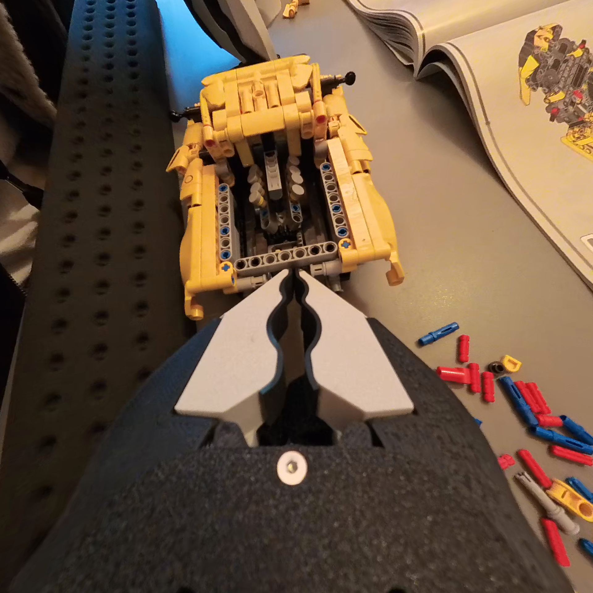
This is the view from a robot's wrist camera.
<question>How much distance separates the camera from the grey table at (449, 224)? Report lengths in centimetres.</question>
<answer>That's 17.6 cm.</answer>
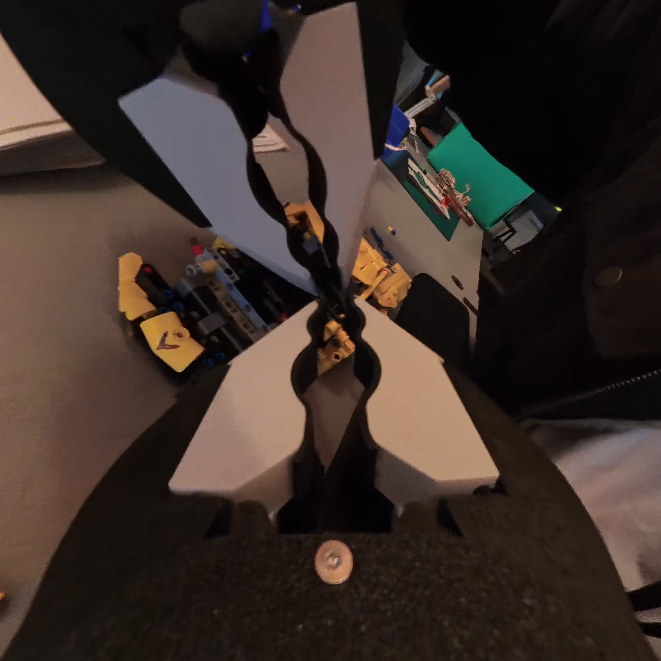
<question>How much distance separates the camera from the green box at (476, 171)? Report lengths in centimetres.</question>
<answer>That's 127.5 cm.</answer>
